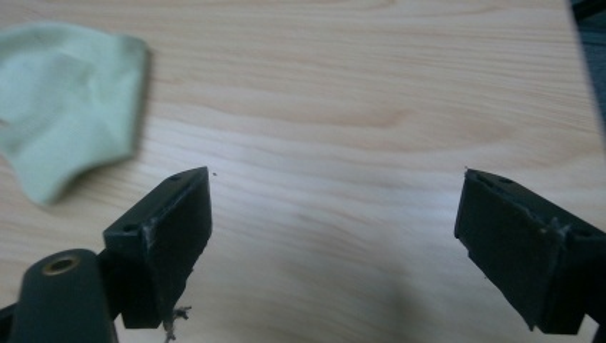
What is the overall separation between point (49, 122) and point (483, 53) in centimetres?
26.4

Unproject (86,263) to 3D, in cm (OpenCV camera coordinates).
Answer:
(-4.2, 1.8, 6.0)

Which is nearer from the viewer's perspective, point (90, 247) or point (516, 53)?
point (90, 247)

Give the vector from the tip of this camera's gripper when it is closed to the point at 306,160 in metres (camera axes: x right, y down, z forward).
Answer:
(-0.007, -0.014, 0.046)

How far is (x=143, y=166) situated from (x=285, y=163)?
76 millimetres

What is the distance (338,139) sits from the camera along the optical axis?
16.4 centimetres

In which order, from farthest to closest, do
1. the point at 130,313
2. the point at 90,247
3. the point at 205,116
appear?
the point at 205,116
the point at 90,247
the point at 130,313

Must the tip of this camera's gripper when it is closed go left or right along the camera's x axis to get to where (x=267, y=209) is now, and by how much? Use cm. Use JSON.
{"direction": "left", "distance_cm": 2.5}

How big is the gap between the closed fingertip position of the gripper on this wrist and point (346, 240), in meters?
0.04

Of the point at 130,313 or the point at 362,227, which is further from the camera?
the point at 362,227

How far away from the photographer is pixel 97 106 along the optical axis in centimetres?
18.7

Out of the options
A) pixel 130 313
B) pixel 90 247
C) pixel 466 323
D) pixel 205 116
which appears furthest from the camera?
pixel 205 116

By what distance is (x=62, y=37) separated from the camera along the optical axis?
223 millimetres

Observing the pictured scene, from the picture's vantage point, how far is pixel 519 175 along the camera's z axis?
0.486 ft

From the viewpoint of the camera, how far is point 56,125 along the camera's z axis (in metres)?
0.18

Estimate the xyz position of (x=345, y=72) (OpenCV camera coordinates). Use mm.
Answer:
(26, -60, 185)

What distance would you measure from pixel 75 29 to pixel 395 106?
232mm

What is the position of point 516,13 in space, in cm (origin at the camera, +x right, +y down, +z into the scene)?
(13.9, -10.3, 19.9)

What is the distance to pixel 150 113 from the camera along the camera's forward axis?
18.2cm

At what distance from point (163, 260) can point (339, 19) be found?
19.4 cm

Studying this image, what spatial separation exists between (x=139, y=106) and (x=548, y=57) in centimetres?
24.4

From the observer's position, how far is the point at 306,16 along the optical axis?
213 millimetres

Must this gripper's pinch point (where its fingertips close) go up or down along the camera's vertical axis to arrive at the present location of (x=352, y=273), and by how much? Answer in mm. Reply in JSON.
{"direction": "down", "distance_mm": 35}

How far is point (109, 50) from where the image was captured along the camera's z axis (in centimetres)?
21.1

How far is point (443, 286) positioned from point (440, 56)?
0.13 metres

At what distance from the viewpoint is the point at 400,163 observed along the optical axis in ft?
0.51
